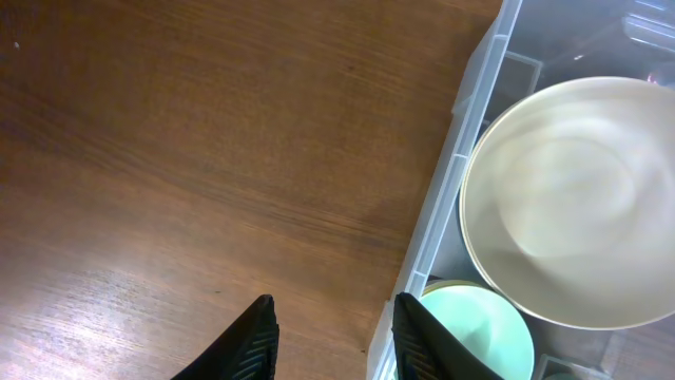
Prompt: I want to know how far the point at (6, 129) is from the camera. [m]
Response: Estimated at 0.37 m.

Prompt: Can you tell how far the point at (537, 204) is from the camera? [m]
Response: Its depth is about 0.33 m.

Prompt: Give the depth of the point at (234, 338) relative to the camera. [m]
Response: 0.07 m.

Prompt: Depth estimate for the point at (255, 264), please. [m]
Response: It's roughly 0.36 m from the lens.

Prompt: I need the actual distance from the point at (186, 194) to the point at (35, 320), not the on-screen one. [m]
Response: Around 0.22 m, point to point.

